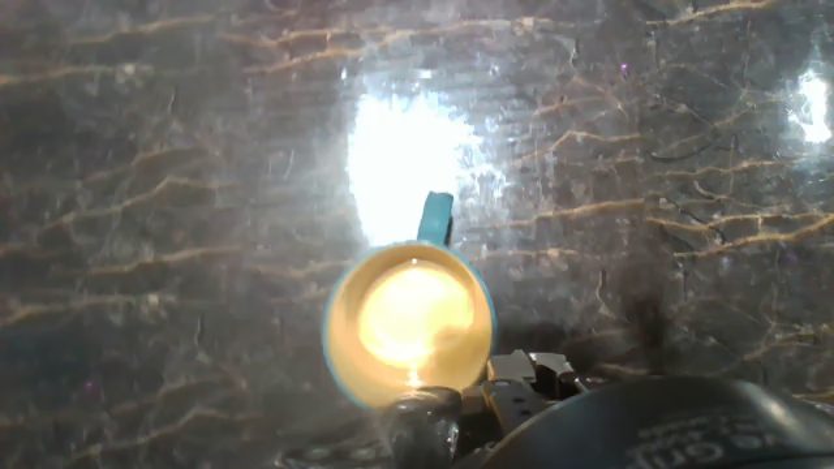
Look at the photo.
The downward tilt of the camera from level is 88°.
